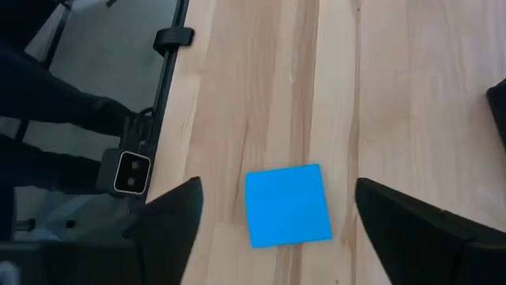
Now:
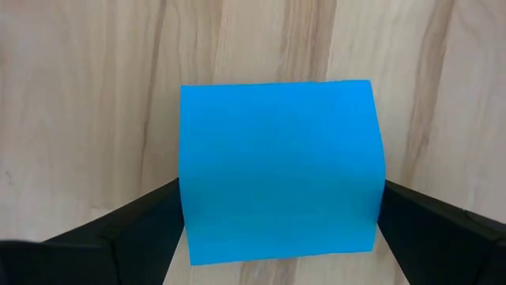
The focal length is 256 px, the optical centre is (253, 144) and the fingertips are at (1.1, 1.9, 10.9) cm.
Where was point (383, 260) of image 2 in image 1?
[344, 246]
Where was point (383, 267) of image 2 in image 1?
[344, 250]
